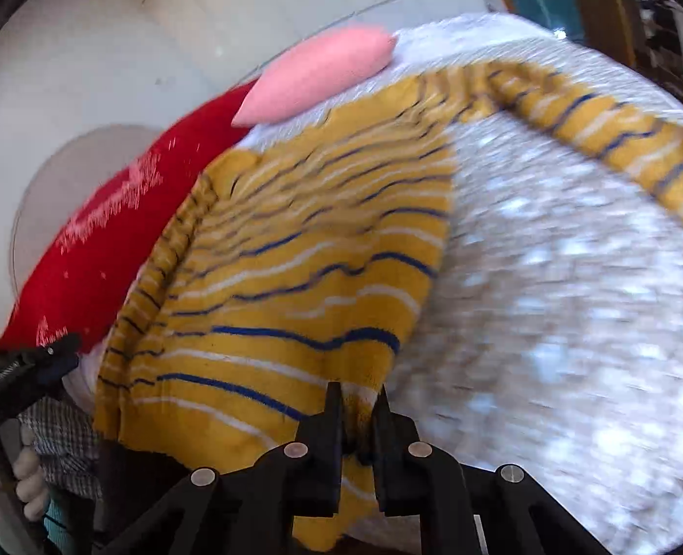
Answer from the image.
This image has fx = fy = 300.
- Is point (x=529, y=150) nearer the camera than point (x=356, y=435), or is it the reverse?
- Point (x=356, y=435)
- What distance separates point (x=487, y=163) from point (x=509, y=284)?
- 10.4cm
- For the log: distance between point (x=529, y=150) and point (x=356, y=435)?
- 20.7cm
- Estimate how far from the lens point (x=603, y=234) is.
- 10.7cm
